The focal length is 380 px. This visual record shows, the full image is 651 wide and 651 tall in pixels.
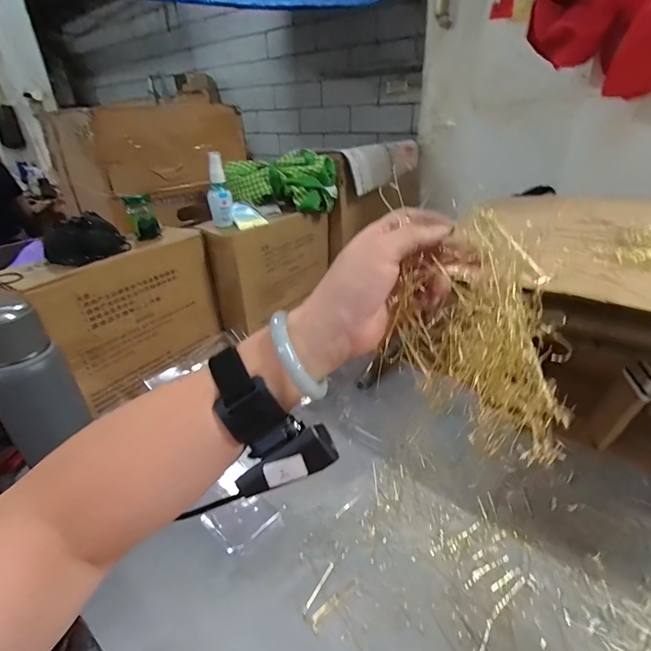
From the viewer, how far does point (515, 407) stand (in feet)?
1.04

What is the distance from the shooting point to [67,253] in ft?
1.73

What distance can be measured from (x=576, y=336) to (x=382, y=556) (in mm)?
334

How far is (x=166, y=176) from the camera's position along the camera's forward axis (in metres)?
0.80

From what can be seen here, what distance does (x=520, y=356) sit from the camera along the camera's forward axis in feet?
0.98

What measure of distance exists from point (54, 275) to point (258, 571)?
44.9 centimetres

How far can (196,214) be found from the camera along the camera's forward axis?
0.85 metres

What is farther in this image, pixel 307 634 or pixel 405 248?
pixel 307 634

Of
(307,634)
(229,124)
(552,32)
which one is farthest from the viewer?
(229,124)

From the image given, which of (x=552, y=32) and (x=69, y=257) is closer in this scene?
(x=69, y=257)

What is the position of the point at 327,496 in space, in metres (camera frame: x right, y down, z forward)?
(0.003, 0.226, 0.497)

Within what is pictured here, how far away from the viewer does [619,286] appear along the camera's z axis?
0.40 metres

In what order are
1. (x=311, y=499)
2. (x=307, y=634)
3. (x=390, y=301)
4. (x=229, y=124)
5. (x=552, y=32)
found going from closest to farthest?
1. (x=390, y=301)
2. (x=307, y=634)
3. (x=311, y=499)
4. (x=552, y=32)
5. (x=229, y=124)

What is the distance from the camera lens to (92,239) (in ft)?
1.78

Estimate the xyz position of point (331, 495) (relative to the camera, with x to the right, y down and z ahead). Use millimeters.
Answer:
(7, 225, 499)

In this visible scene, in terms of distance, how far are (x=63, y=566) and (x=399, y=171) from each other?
2.914ft

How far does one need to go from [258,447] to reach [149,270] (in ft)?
1.45

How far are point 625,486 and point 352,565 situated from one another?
1.254ft

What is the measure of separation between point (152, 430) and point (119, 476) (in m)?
0.03

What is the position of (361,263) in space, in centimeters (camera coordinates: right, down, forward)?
(2.4, -4.1, 25.5)

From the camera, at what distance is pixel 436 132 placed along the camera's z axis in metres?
0.96

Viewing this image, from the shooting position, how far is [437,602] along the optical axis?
0.39 metres

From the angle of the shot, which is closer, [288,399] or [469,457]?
[288,399]
